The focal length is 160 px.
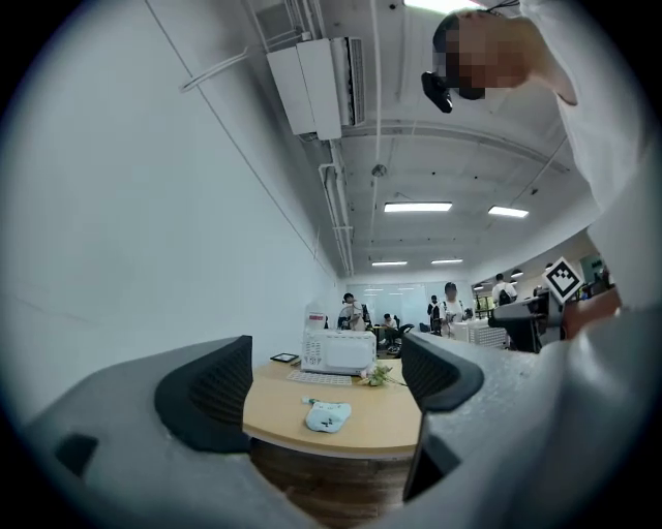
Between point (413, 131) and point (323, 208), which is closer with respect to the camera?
point (413, 131)

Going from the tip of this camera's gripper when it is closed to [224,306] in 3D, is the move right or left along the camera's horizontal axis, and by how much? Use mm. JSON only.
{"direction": "left", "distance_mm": 631}

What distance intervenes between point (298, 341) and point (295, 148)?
2583 mm

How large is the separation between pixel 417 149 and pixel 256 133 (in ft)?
8.074

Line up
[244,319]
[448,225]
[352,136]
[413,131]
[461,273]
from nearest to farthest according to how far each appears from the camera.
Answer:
[244,319], [413,131], [352,136], [448,225], [461,273]

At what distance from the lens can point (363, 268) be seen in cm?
558.2

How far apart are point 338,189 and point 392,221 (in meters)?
2.685

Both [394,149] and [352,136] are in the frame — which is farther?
[394,149]

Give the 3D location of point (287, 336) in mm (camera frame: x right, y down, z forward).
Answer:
(-472, 824, 1551)

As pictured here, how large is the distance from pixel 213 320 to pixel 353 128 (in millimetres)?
2391

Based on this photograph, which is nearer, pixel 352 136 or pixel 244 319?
pixel 244 319

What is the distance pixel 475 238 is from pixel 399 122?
5239 mm

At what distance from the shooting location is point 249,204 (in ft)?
3.471

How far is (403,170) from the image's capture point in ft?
8.422

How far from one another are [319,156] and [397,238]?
3777 millimetres

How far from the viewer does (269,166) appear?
1312 mm

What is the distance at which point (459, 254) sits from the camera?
5.031m

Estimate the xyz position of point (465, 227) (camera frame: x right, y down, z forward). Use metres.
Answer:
(4.239, -1.017, 3.947)

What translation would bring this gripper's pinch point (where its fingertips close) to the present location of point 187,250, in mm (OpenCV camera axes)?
(-678, -98, 469)

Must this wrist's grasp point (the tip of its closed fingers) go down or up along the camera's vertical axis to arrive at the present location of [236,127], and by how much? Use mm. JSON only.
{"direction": "up", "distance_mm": 984}

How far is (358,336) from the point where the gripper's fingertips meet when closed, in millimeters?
879

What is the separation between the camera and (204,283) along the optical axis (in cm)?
66.7

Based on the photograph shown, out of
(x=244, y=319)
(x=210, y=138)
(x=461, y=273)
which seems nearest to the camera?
(x=210, y=138)

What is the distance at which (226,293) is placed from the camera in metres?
0.814

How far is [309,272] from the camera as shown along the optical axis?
2.460 metres

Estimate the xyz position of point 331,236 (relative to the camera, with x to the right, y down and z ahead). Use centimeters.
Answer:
(1.8, -65.0, 415.7)

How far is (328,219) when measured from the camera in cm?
359.6
